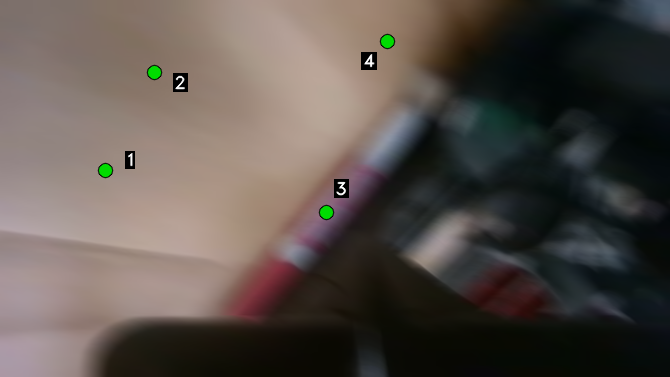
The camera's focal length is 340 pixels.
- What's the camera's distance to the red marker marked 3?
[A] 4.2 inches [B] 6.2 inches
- B
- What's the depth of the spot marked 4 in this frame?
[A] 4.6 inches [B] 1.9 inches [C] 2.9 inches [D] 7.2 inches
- A
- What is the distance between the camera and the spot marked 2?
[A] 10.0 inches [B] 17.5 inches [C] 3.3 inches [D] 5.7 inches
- C
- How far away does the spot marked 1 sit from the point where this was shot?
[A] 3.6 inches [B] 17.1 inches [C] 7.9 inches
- A
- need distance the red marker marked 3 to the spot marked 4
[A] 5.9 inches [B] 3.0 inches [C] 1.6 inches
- B
